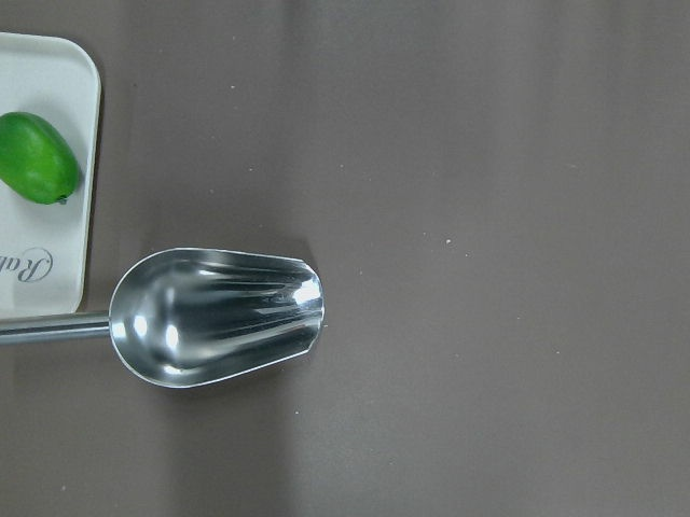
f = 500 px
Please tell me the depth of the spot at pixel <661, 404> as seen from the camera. It's 384mm away.
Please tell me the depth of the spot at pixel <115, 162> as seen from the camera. It's 382mm away.
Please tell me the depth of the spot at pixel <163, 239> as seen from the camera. It's 384mm away.
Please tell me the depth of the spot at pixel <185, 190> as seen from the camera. It's 382mm away.
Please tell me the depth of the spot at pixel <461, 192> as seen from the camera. It's 379mm away.
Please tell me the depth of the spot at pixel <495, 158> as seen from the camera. It's 378mm away.
